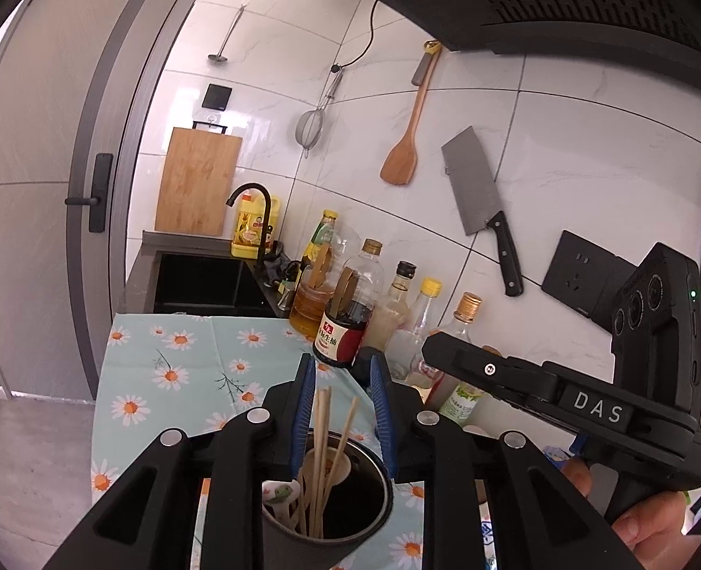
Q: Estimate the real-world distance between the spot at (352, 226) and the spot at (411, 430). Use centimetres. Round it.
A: Approximately 66 cm
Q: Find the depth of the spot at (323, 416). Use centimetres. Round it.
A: Approximately 21 cm
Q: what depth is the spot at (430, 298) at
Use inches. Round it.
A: Approximately 17 in
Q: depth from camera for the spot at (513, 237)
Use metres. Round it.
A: Approximately 0.38 m
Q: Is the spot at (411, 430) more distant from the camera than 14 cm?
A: No
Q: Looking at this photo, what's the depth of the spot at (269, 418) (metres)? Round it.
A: Approximately 0.07 m
